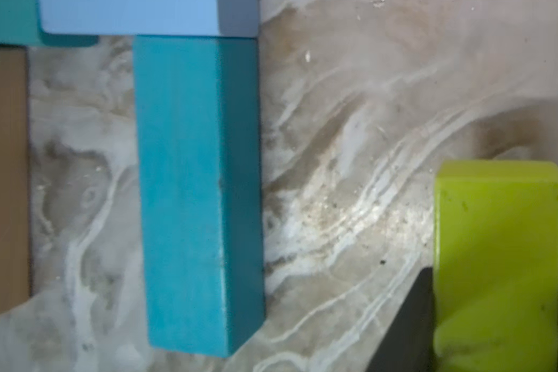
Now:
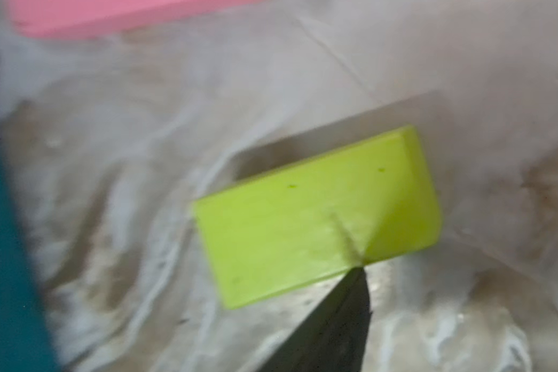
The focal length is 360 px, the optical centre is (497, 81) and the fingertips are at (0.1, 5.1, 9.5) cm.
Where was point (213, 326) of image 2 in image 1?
[407, 276]
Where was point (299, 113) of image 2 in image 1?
[552, 99]
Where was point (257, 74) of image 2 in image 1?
[520, 46]
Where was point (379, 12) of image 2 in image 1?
out of view
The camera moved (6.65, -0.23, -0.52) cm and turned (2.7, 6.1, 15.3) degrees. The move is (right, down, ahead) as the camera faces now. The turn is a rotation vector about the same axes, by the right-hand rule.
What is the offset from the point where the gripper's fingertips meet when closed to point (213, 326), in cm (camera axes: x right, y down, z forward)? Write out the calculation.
In image 1: (407, 276)
Lens distortion: small
Without the rotation = (407, 276) rotated by (-2.7, -6.1, -15.3) degrees = (423, 327)
Shift in x = 423 - 213 = 210 px
Pixels from centre = 423 - 497 = -74 px
Depth = (focal length × move right - pixels from centre × move ahead) / shift = (360 × 6.65 - (-74) × (-0.52)) / 210 = (2394 - 38.48) / 210 = 2355.52 / 210 = 11.2 cm
Right of the camera ≈ -8.9 cm
Down from the camera ≈ 7.1 cm
From the fingertips = (right, down, depth) - fingertips = (-8.9, 7.1, 11.2) - (0.1, 5.1, 9.5) = (-9.0, 2.0, 1.7) cm
If I closed now, would that point be between the fingertips? no
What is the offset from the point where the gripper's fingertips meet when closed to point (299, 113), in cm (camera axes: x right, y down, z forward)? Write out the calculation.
In image 1: (552, 99)
Lens distortion: small
Without the rotation = (552, 99) rotated by (-2.7, -6.1, -15.3) degrees = (519, 106)
Shift in x = 519 - 299 = 220 px
Pixels from centre = 519 - 497 = 22 px
Depth = (focal length × move right - pixels from centre × move ahead) / shift = (360 × 6.65 - 22 × (-0.52)) / 220 = (2394 - (-11.44)) / 220 = 2405.44 / 220 = 10.9 cm
Right of the camera = (x - centre x) × depth / focal length = (299 - 497) × 10.9 / 360 = -6.0 cm
Down from the camera = (y - centre y) × depth / focal length = (113 - 81) × 10.9 / 360 = 1.0 cm
From the fingertips = (right, down, depth) - fingertips = (-6.0, 1.0, 10.9) - (0.1, 5.1, 9.5) = (-6.1, -4.1, 1.4) cm
If I closed now, would that point be between the fingertips? no
